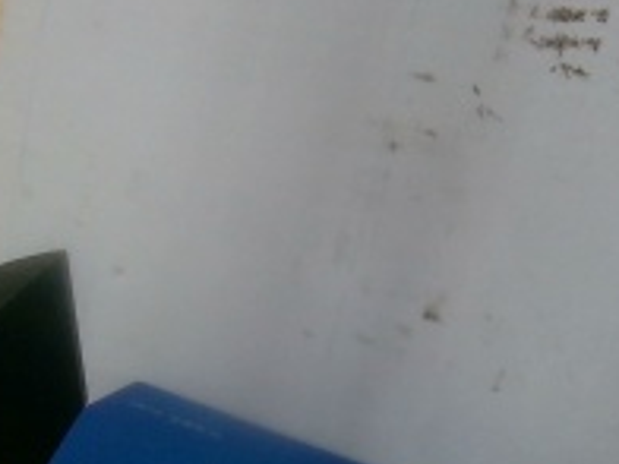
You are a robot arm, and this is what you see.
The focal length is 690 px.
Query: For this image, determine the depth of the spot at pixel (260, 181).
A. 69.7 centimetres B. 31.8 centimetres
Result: B. 31.8 centimetres
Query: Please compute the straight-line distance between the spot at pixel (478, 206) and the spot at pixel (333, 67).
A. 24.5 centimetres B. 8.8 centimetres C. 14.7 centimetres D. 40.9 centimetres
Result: B. 8.8 centimetres
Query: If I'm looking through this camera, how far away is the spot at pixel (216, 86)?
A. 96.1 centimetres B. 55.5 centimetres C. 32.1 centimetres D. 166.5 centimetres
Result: C. 32.1 centimetres
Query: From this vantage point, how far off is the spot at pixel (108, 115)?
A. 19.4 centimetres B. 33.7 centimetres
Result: B. 33.7 centimetres
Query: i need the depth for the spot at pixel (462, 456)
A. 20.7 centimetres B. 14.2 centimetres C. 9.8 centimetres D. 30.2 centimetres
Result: D. 30.2 centimetres
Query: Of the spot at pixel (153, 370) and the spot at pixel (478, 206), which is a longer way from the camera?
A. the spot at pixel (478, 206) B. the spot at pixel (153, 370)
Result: B. the spot at pixel (153, 370)
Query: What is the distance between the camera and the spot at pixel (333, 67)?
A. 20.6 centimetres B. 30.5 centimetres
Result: B. 30.5 centimetres
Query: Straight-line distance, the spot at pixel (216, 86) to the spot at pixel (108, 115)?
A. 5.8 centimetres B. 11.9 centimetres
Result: A. 5.8 centimetres
